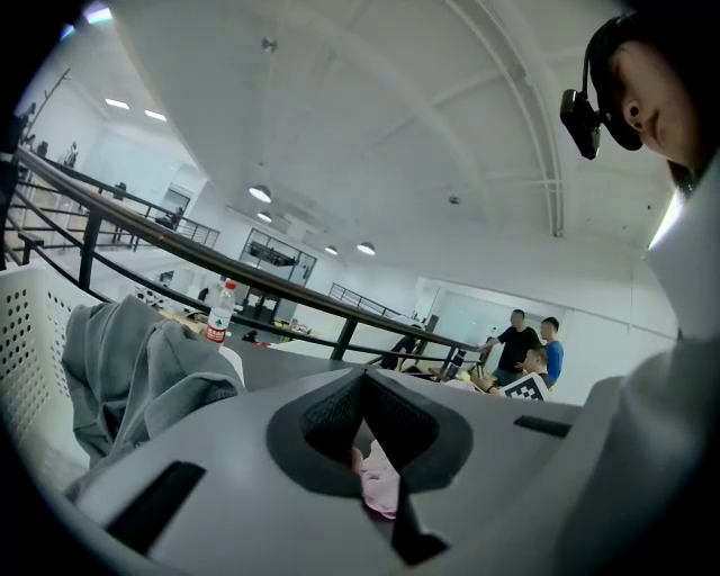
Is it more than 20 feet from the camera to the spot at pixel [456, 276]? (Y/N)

N

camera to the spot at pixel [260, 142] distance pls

9.3 feet

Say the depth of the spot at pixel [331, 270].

21.3 feet

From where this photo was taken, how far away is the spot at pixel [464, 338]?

14.8 feet

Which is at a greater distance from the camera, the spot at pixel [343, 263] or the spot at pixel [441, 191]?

the spot at pixel [343, 263]

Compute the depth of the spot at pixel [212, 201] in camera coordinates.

14.1 feet

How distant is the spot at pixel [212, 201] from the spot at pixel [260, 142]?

10.3 feet

